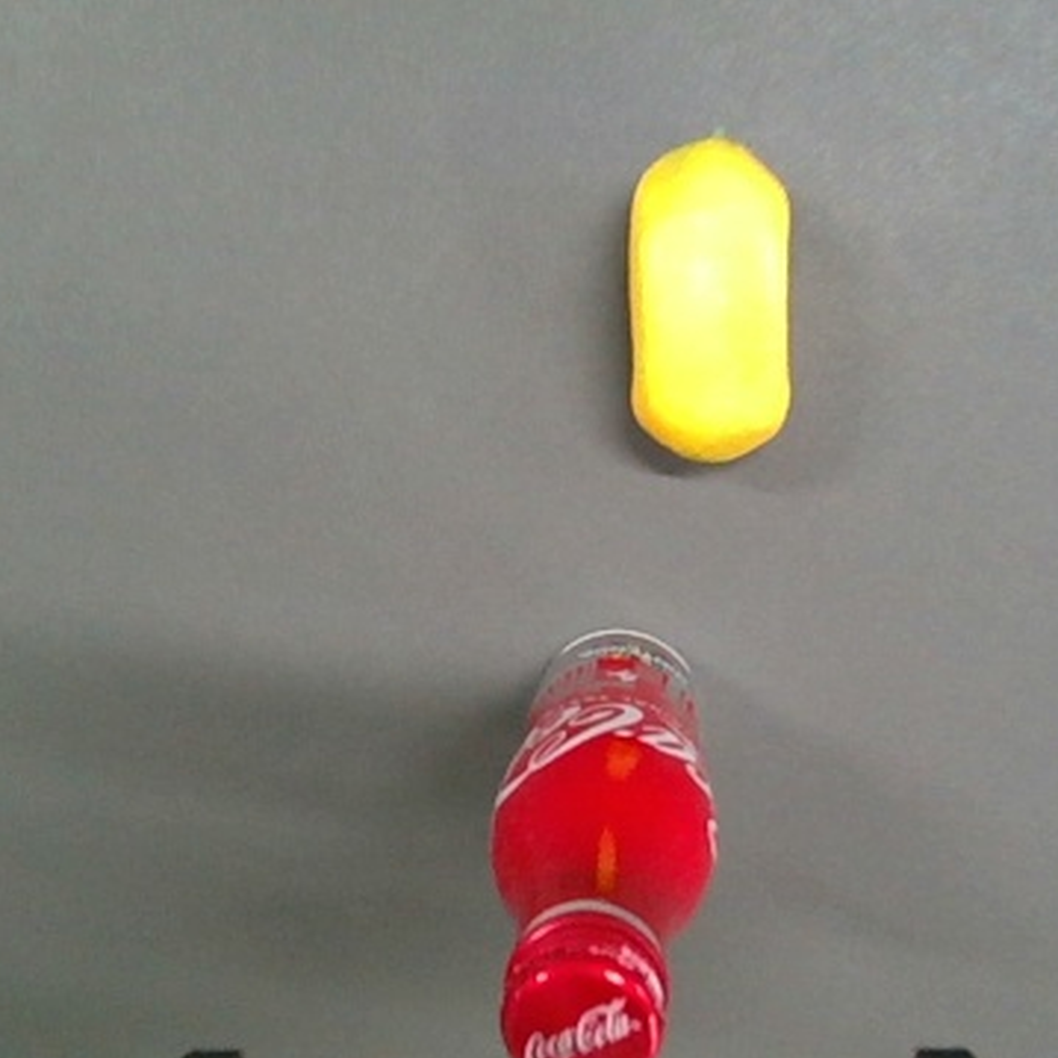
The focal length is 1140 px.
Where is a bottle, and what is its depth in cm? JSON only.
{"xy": [602, 806], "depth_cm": 23.5}
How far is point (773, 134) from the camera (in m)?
0.320
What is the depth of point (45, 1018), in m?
0.394
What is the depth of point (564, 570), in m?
0.353
